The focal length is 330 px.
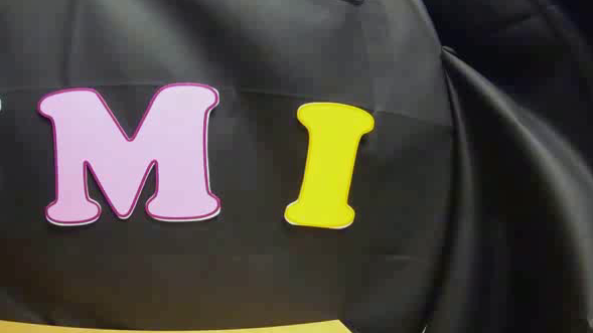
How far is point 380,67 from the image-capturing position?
2.107 feet

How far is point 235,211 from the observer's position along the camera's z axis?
579 millimetres

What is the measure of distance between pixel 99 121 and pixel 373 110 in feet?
1.703

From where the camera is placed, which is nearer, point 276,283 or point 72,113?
point 72,113

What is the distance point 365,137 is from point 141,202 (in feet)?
1.503

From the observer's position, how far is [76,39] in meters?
0.430

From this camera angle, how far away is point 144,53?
480 mm

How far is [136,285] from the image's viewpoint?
0.522m

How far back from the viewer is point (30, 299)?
43.6cm

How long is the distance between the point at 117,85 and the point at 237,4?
27.8 centimetres

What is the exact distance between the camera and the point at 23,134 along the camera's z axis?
417 mm

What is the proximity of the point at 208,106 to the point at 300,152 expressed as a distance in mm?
190

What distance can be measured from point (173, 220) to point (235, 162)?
16.2 centimetres

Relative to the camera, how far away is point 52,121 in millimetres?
429

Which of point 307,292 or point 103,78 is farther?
point 307,292

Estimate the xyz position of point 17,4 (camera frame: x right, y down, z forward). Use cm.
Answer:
(-44.8, -39.4, 36.9)

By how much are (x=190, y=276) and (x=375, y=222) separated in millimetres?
415

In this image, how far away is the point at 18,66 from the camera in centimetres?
39.5

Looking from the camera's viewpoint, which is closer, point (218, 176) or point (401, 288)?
point (218, 176)

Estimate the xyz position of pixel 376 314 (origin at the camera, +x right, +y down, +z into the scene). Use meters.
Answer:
(0.241, 0.405, 0.754)

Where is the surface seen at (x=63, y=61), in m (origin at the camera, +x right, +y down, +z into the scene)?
(-0.368, -0.231, 0.428)
